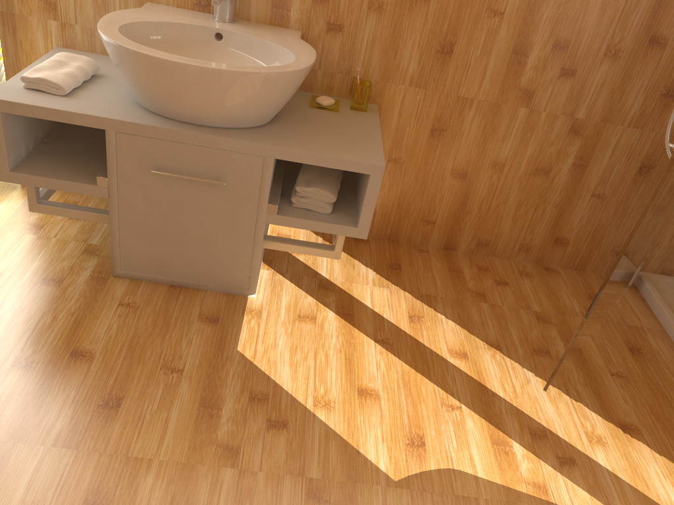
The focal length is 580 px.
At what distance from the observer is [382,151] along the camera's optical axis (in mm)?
1795

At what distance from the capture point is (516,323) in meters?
2.15

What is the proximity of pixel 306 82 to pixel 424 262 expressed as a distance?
0.85 meters

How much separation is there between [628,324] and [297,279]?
1.30m

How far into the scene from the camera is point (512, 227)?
7.94ft

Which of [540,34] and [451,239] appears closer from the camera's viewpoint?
[540,34]

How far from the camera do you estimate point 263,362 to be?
1767 mm

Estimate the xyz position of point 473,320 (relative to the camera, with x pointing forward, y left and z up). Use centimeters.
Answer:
(212, -50, -25)

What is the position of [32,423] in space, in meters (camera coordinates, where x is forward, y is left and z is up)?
(1.46, 0.76, -0.43)

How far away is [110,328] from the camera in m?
1.77

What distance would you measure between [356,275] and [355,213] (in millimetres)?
371

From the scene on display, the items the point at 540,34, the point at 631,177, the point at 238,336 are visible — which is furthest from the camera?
the point at 631,177

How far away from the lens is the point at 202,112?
1655mm

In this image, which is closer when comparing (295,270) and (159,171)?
(159,171)

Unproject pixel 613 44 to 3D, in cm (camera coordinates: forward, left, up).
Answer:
(200, -94, 71)

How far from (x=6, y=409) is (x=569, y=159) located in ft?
6.67

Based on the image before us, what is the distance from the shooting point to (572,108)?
213 cm

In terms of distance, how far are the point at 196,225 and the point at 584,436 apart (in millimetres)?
1353

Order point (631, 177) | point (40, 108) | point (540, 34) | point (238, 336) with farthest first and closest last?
1. point (631, 177)
2. point (540, 34)
3. point (238, 336)
4. point (40, 108)

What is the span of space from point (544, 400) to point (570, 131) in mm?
999

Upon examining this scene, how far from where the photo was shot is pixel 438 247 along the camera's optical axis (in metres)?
2.48

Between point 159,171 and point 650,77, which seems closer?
point 159,171

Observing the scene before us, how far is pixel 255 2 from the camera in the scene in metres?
1.93
